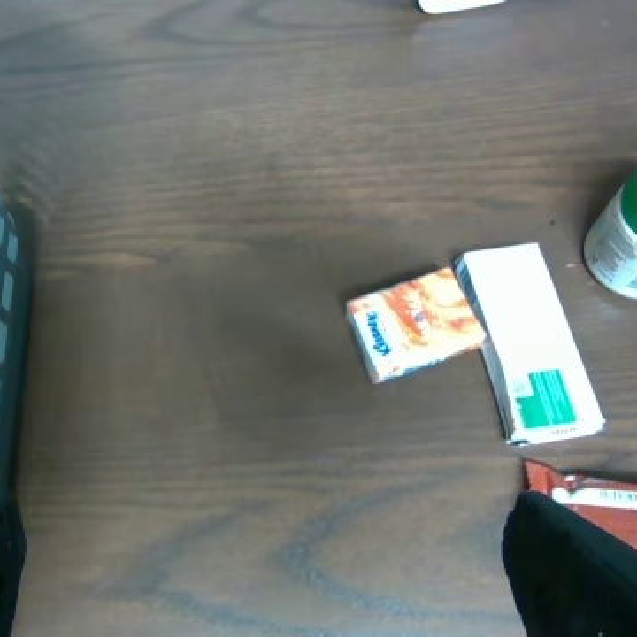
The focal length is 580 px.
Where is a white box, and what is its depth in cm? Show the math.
Position in the image: (535, 368)
Edge pixels: (501, 248), (558, 440)
Apparent size = √((558 - 501)² + (440 - 248)²) = 200 px
True size ≈ 12.4 cm
Distance from the camera = focal length · true size / apparent size = 580 · 12.4 / 200 = 36.0 cm
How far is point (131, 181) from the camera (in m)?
0.47
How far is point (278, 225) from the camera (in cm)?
43.4
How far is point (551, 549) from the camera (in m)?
0.08
